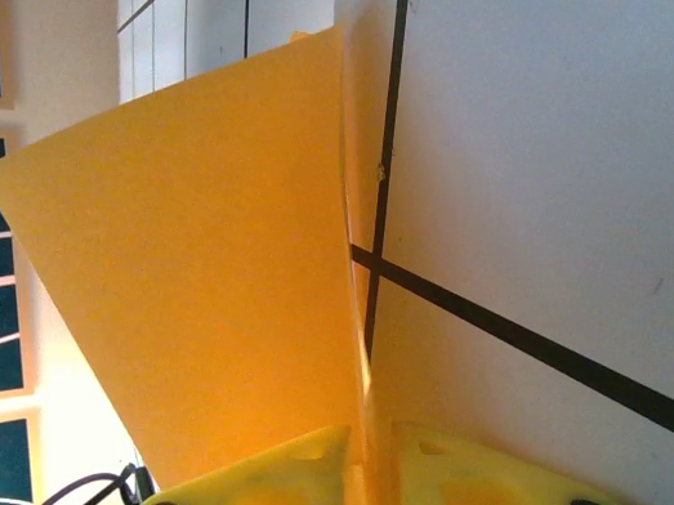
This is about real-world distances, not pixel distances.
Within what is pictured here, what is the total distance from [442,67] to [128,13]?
443 millimetres

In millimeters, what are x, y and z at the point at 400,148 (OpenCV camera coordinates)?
(13, -22, 107)

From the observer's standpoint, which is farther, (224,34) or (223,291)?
(224,34)

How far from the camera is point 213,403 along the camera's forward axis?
12.5 cm

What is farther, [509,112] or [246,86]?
[246,86]

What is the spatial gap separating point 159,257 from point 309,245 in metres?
0.034

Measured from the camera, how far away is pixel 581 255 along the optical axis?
7.0cm

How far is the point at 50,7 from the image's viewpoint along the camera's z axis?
1.834 ft

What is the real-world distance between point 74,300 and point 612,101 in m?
0.113

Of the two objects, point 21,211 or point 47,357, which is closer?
point 21,211

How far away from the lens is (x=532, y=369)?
78 mm

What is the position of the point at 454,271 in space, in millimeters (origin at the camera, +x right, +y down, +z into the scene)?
(22, 3, 94)

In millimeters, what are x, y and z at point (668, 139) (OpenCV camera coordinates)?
(40, -13, 59)

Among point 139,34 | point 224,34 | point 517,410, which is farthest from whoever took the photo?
point 139,34

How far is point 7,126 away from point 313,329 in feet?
1.945

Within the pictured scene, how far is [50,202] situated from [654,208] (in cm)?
11.3

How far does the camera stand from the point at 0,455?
0.651m

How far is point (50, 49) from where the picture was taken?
0.568 metres

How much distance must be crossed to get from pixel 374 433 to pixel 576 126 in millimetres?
80

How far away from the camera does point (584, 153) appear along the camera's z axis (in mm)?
69

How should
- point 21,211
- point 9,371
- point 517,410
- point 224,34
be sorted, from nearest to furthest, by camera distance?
point 517,410
point 21,211
point 224,34
point 9,371

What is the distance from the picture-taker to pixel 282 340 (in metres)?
0.122

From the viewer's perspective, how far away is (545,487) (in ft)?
0.211
